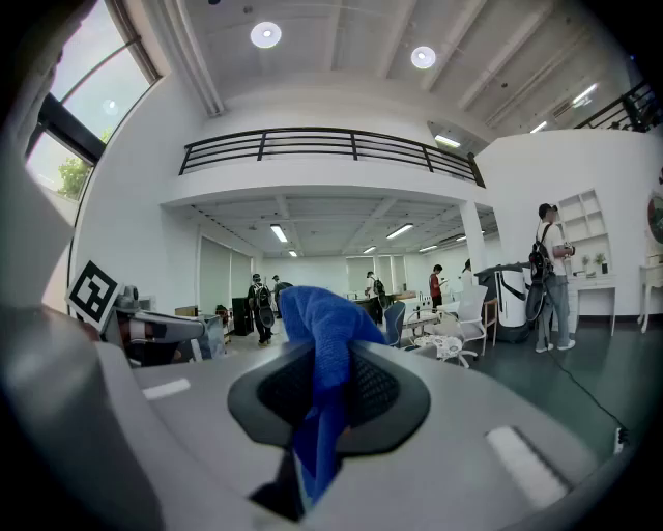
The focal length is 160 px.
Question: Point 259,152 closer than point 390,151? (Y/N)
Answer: Y

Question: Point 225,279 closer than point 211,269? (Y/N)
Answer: N

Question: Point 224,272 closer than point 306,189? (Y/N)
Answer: N

